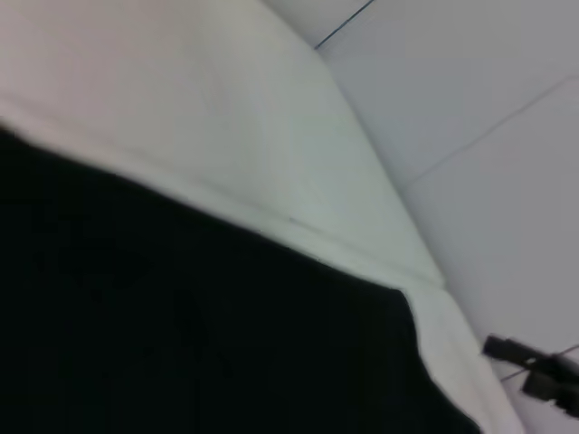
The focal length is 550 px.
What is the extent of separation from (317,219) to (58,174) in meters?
0.34

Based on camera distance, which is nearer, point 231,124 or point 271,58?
point 231,124

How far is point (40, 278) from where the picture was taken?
266 mm

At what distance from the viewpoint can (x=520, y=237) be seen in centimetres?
87.9

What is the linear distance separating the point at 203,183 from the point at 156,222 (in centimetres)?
8.9

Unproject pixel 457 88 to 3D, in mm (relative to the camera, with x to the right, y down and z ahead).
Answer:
(307, -234, 983)

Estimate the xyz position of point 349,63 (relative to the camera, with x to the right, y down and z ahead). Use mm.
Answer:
(134, -317, 1121)

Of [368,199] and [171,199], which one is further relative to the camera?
[368,199]

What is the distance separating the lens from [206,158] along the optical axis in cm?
47.7

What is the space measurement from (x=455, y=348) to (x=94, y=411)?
0.61 m

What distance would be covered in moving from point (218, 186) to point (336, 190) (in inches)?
11.35

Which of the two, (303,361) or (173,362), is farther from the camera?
(303,361)

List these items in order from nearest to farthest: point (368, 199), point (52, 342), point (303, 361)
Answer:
point (52, 342) < point (303, 361) < point (368, 199)

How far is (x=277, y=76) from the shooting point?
2.645ft

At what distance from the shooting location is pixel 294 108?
0.78 meters

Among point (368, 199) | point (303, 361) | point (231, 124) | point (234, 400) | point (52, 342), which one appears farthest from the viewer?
point (368, 199)

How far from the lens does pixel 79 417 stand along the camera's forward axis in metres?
0.24

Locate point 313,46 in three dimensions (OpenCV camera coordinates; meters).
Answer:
(0.062, -0.360, 1.148)

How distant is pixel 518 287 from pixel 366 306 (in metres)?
0.41

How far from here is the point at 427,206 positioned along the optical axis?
0.98 meters

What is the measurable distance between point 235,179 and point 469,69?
0.64 m

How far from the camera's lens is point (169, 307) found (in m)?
0.33

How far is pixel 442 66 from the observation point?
1.00m
